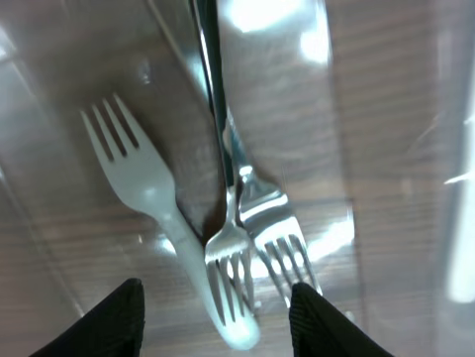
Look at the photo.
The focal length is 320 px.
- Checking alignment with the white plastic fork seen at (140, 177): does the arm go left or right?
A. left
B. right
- A
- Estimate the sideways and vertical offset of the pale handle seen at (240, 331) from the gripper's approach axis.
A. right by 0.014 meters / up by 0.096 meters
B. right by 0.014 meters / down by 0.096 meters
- B
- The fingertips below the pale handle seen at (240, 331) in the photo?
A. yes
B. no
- B
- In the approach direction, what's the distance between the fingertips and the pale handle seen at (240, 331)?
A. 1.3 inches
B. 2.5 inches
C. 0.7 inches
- B
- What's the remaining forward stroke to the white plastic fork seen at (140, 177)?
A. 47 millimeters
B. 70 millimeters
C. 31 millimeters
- B
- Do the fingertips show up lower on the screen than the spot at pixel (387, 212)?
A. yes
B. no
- A
